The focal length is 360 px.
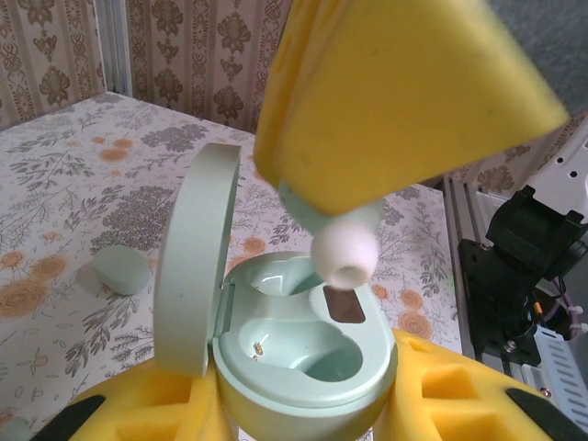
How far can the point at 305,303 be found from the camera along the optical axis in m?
0.086

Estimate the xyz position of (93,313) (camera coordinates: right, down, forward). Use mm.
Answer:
(-192, 87, 334)

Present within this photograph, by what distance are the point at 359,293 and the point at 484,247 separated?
0.508 metres

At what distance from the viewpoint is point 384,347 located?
0.074m

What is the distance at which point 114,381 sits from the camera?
0.220 ft

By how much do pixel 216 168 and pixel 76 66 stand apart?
80.2 cm

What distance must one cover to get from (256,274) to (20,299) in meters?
0.344

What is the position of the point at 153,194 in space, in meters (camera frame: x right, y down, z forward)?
(-0.199, -0.037, 0.496)

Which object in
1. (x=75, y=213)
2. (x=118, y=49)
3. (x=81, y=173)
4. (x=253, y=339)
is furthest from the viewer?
(x=118, y=49)

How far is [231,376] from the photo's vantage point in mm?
66

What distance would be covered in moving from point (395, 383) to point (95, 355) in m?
0.317

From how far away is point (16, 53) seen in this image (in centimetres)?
57.3

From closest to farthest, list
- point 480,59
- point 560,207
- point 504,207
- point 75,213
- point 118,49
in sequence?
point 480,59 < point 560,207 < point 504,207 < point 75,213 < point 118,49

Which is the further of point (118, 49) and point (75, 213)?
point (118, 49)

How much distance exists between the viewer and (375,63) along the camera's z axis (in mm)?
44

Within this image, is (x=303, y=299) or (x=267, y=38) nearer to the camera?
(x=303, y=299)

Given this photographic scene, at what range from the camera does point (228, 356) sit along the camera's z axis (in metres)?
0.068

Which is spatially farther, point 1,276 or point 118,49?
point 118,49

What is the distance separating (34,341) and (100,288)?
70mm

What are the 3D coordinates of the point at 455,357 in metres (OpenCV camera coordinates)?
(0.032, 0.028, 0.073)

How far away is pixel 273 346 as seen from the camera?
77 millimetres

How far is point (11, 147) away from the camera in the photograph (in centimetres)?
51.9

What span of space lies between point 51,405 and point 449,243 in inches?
19.99
